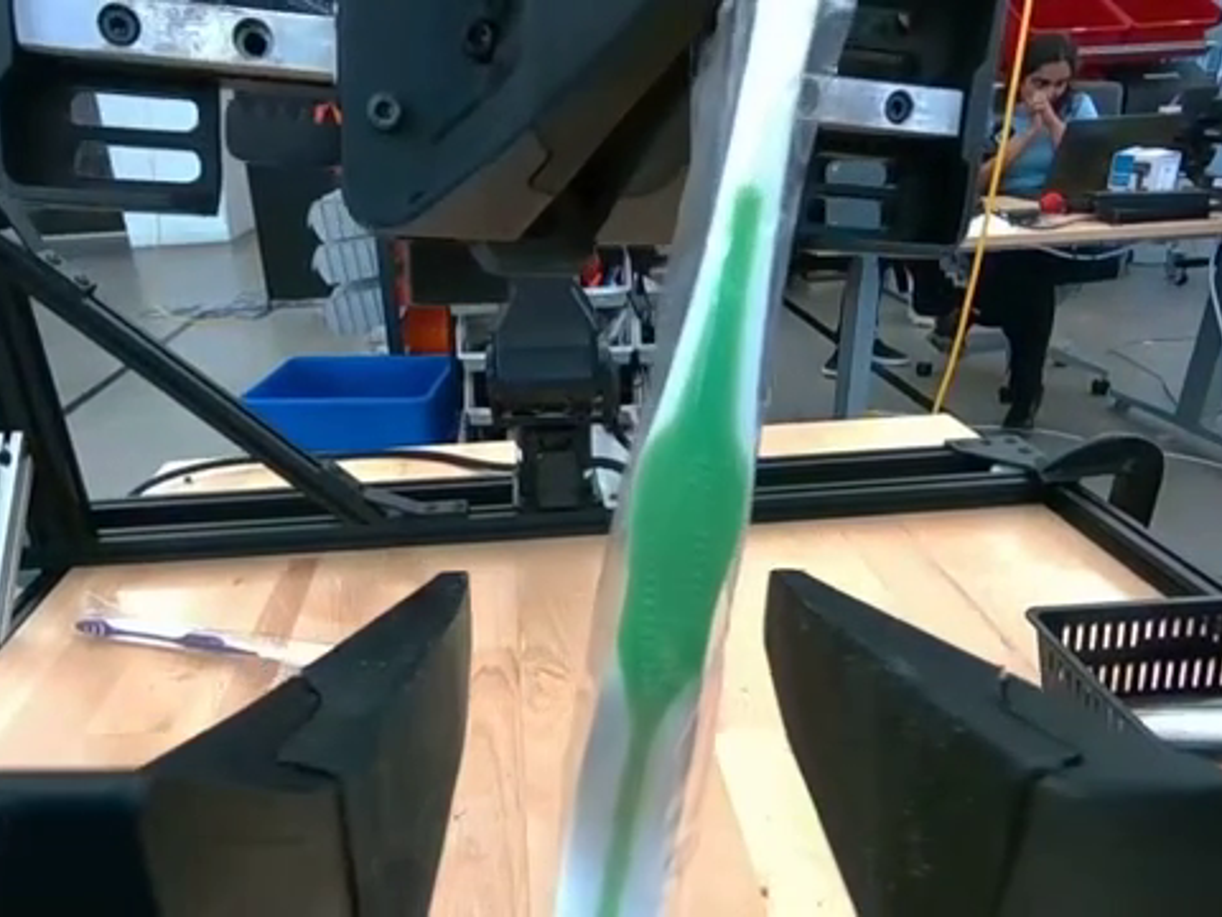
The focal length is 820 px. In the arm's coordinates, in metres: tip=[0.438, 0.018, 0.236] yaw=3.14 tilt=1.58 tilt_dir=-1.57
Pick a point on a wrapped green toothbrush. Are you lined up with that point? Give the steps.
Wrapped green toothbrush: at (698, 436)
Where the gripper would land if it went straight down: (615, 601)
Error right in the image ≈ 0.008 m
Error up in the image ≈ -0.020 m (as if seen from straight overhead; perspective puts the point's pixel above the landing spot)
Image right, in the arm's axes = (cos(yaw), sin(yaw)) = (cos(3.14), sin(3.14)) = (-1.000, 0.002)
Image up, in the arm's axes = (-sin(yaw), cos(yaw)) = (-0.002, -1.000)
Move = error right · image right + error up · image up = 0.008 · (-1.000, 0.002) + (-0.020) · (-0.002, -1.000) = (-0.008, 0.020) m
Goal = tip + move = (0.438, 0.018) + (-0.008, 0.020) = (0.430, 0.038) m
Length of the move = √((-0.008)² + 0.020²) = 0.022 m
Lined up (within 0.02 m)? 0.022 ≥ 0.02, so no
